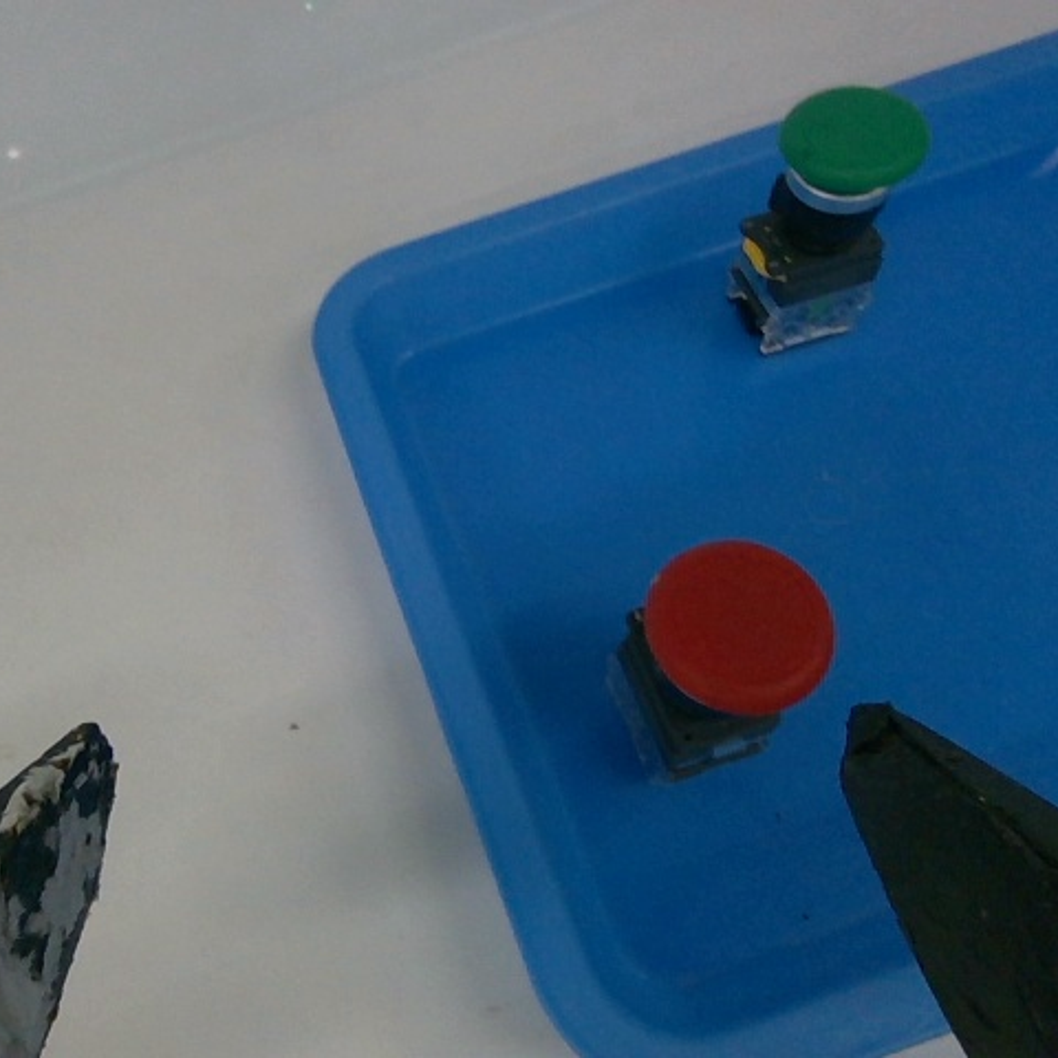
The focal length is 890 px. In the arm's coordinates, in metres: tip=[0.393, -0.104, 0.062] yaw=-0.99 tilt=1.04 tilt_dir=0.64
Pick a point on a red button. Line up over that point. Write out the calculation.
Red button: at (739, 629)
Spot straight below the gripper: (513, 899)
Gap right in the picture ≈ 0.052 m
Gap up in the picture ≈ 0.045 m
Picture right, in the arm's axes = (cos(yaw), sin(yaw)) = (cos(-0.99), sin(-0.99)) = (0.549, -0.836)
Picture up, in the arm's axes = (-sin(yaw), cos(yaw)) = (0.836, 0.549)
Move = gap right · picture right + gap up · picture up = 0.052 · (0.549, -0.836) + 0.045 · (0.836, 0.549) = (0.066, -0.019) m
New position = tip + move = (0.393, -0.104) + (0.066, -0.019) = (0.459, -0.123) m
Distance to move = √(0.066² + (-0.019)²) = 0.069 m
Lined up already (within 0.02 m)? 0.069 ≥ 0.02, so no
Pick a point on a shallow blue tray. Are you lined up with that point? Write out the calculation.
Shallow blue tray: at (411, 574)
Spot straight below the gripper: (513, 899)
Gap right in the picture ≈ -0.022 m
Gap up in the picture ≈ 0.087 m
Picture right, in the arm's axes = (cos(yaw), sin(yaw)) = (cos(-0.99), sin(-0.99)) = (0.549, -0.836)
Picture up, in the arm's axes = (-sin(yaw), cos(yaw)) = (0.836, 0.549)
Move = gap right · picture right + gap up · picture up = -0.022 · (0.549, -0.836) + 0.087 · (0.836, 0.549) = (0.061, 0.066) m
New position = tip + move = (0.393, -0.104) + (0.061, 0.066) = (0.454, -0.038) m
Distance to move = √(0.061² + 0.066²) = 0.090 m
Lined up (within 0.02 m)? 0.090 ≥ 0.02, so no
